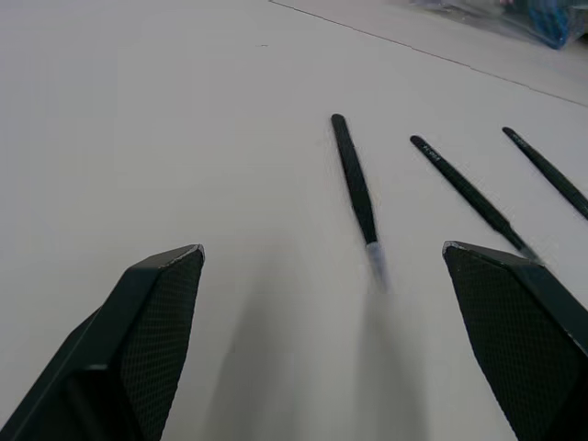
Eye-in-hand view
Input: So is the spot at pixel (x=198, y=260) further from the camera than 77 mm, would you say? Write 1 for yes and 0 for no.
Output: 1
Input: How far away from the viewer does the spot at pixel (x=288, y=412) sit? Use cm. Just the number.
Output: 10.8
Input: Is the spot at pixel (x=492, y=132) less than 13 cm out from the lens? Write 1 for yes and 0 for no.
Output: 0
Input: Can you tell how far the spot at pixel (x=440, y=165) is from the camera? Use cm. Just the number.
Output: 20.6
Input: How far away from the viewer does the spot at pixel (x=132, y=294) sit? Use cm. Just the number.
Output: 6.7
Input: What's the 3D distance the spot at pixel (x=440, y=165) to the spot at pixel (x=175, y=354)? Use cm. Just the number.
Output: 17.8
